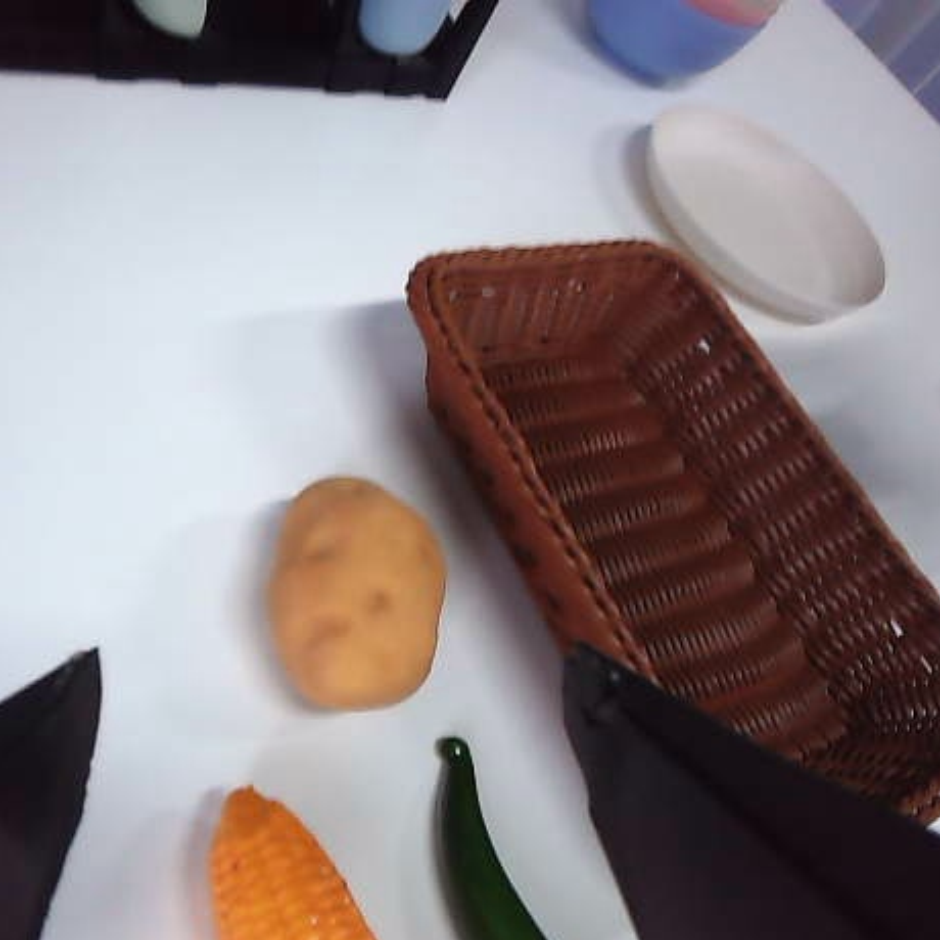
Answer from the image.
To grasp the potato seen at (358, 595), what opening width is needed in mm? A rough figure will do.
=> 64
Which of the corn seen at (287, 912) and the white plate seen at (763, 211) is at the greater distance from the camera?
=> white plate
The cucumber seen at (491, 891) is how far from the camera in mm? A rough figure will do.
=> 316
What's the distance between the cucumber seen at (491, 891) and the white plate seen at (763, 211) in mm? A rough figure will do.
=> 574
